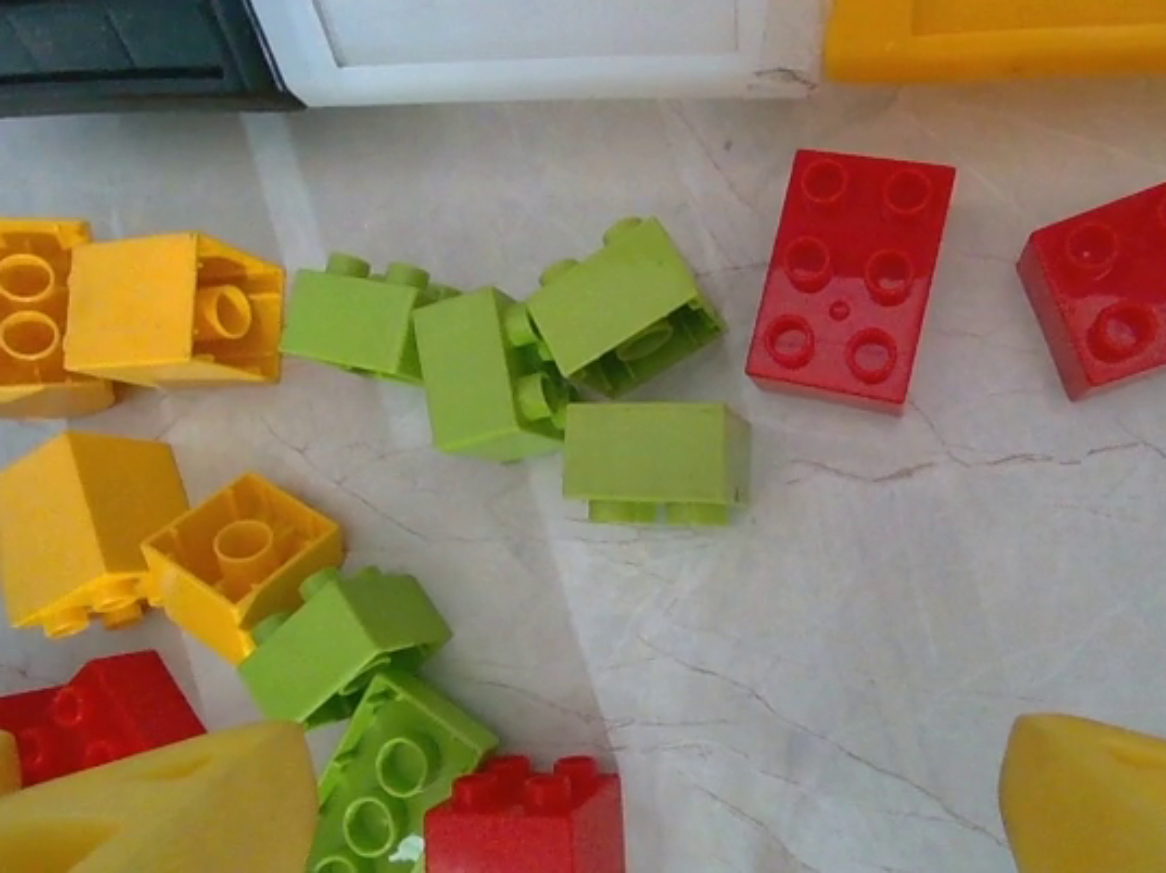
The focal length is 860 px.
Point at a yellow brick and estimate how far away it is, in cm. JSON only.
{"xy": [70, 513], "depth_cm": 20.1}
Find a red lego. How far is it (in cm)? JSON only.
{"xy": [1141, 285], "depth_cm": 15.2}
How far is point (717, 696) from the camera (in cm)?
18.6
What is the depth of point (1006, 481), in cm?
17.4
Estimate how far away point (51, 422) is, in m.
0.248
